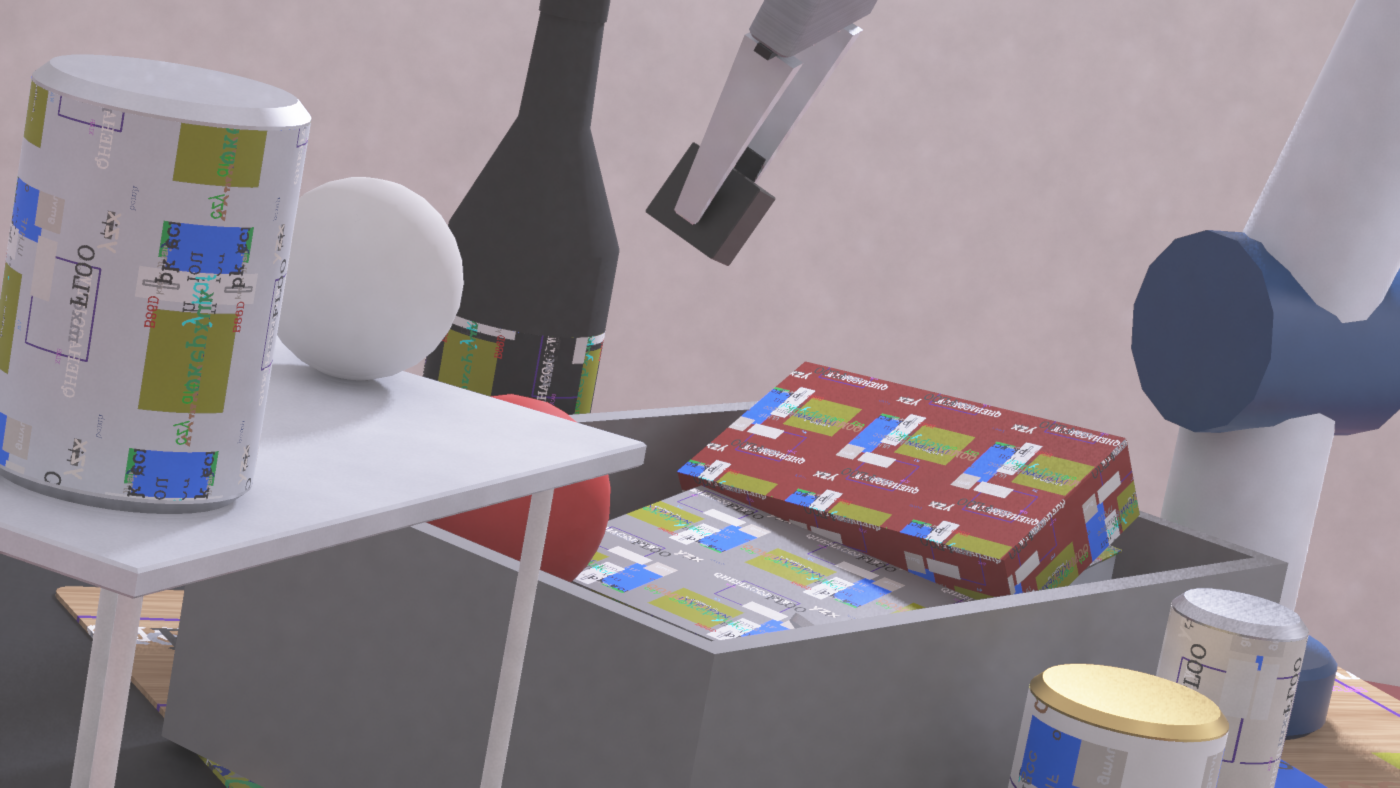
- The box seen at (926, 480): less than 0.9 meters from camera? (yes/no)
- No
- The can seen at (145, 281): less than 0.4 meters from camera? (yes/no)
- No
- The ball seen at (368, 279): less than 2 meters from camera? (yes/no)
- Yes
